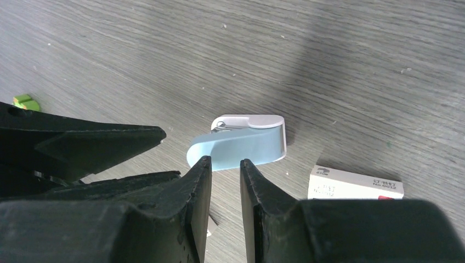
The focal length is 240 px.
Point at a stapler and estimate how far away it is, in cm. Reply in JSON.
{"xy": [246, 136], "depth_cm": 15.3}
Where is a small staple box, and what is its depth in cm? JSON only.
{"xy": [334, 183], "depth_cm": 15.4}
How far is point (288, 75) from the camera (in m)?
0.16
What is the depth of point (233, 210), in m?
0.24
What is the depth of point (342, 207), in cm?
3.3
